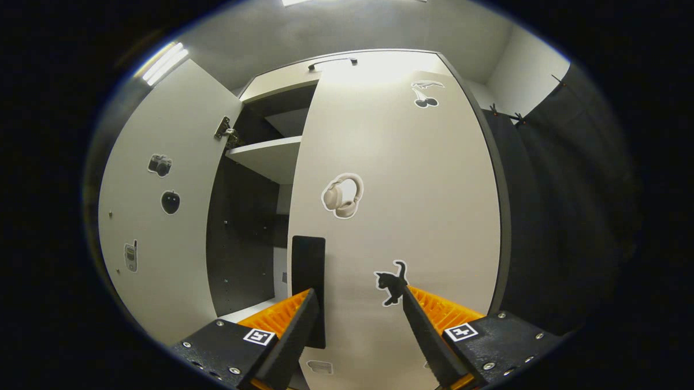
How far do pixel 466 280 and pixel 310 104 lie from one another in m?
0.50

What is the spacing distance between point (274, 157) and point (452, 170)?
13.74 inches

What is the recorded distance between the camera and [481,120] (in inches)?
8.02

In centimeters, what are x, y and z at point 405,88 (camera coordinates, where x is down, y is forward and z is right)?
(-20.1, 24.6, 9.4)

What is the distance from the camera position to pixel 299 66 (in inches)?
14.27

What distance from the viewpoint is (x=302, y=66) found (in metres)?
0.36

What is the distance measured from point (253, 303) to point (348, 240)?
0.48 metres

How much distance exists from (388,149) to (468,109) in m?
0.17

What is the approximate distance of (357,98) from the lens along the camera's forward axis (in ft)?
0.83

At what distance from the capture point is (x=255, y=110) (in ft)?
1.32

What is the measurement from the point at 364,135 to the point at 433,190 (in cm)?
11.5

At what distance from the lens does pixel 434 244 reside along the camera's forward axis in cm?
17.3

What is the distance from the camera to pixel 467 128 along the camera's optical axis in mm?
204

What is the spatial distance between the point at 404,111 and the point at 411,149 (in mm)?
75

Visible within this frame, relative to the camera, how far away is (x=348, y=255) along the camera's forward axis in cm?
18.4

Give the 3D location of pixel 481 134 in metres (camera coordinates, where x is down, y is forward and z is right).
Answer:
(-0.100, 0.197, 0.188)

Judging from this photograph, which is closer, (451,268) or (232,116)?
(451,268)

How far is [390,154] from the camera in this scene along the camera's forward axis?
0.21 meters

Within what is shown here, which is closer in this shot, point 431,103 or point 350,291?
point 350,291

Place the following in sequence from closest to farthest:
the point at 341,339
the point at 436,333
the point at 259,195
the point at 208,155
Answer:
the point at 436,333 → the point at 341,339 → the point at 208,155 → the point at 259,195

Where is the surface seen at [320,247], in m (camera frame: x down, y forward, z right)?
(0.054, 0.158, -0.024)

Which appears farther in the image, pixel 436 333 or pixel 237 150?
pixel 237 150

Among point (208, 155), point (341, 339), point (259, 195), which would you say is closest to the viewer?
point (341, 339)
